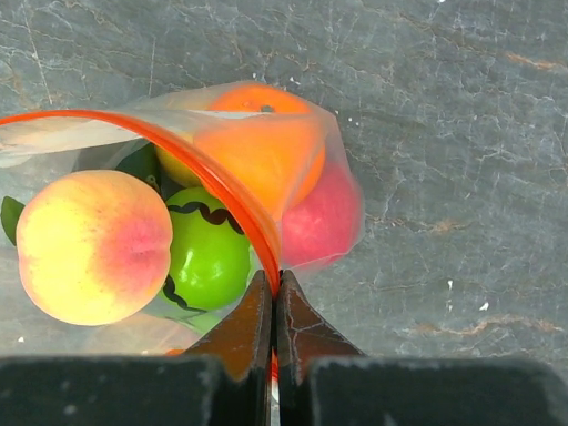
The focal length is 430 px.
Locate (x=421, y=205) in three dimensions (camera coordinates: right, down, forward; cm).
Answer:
(12.6, -0.6, 40.0)

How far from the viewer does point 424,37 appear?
38.3 centimetres

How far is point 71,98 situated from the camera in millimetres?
330

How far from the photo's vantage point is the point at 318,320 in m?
0.100

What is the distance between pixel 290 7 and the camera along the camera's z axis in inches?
14.03

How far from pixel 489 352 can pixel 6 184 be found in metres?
0.463

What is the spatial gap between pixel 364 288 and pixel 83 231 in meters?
0.263

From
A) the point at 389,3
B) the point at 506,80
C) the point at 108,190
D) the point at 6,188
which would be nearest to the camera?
the point at 108,190

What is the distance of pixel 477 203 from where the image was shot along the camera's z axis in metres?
0.412

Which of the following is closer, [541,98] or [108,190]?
[108,190]

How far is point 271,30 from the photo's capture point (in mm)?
355

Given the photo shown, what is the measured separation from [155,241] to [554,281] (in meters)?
0.409

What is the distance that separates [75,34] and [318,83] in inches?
7.57

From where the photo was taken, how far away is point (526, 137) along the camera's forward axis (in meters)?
0.415

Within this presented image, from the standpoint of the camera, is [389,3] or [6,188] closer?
[6,188]

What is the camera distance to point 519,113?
0.411 meters

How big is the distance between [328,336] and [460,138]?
0.361 meters

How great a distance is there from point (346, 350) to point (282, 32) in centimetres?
32.6

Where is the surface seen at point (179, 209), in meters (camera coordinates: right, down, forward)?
(-0.060, -0.002, 0.249)

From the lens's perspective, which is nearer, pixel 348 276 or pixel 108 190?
pixel 108 190

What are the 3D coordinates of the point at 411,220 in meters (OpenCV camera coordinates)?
(0.117, 0.007, 0.400)

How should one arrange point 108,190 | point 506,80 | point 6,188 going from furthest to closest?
point 506,80 → point 6,188 → point 108,190

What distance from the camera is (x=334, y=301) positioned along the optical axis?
393 millimetres
